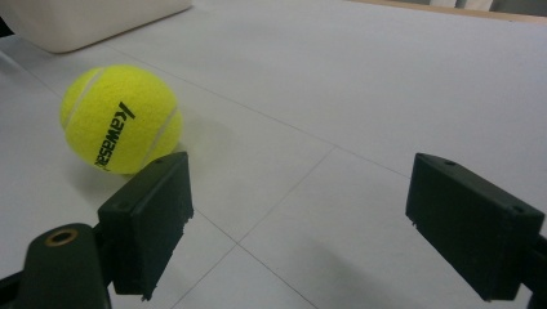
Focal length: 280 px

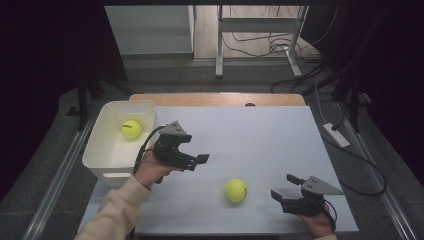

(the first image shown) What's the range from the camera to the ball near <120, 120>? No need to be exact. 149 millimeters
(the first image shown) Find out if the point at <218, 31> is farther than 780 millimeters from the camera no
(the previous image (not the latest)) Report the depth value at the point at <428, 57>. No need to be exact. 276 millimeters
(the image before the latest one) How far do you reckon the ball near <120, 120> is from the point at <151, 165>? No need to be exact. 77 millimeters
